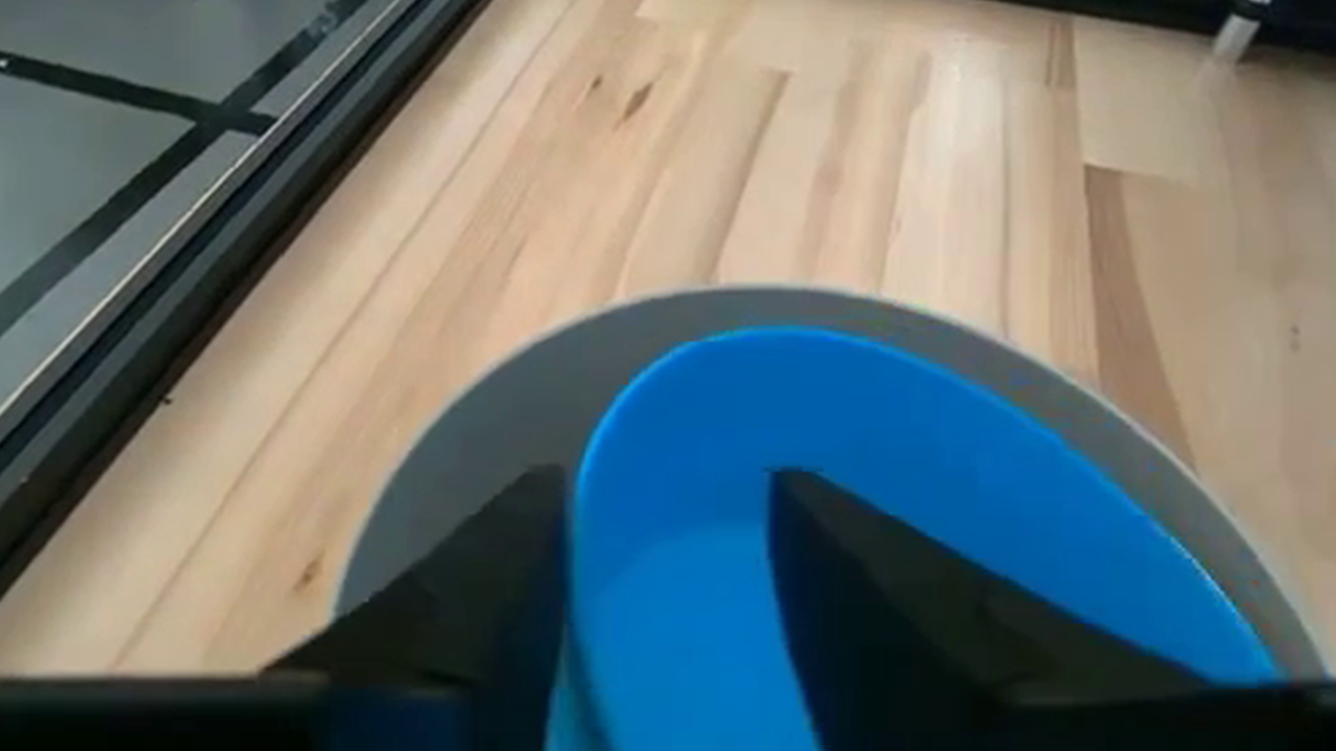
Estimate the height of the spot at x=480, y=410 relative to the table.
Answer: Its height is 5.6 cm.
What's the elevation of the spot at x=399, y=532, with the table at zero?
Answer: It's 5.4 cm up.
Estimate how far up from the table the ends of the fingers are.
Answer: The tips are 9.6 cm up.
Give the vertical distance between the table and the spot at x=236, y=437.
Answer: Its height is 0.0 cm.
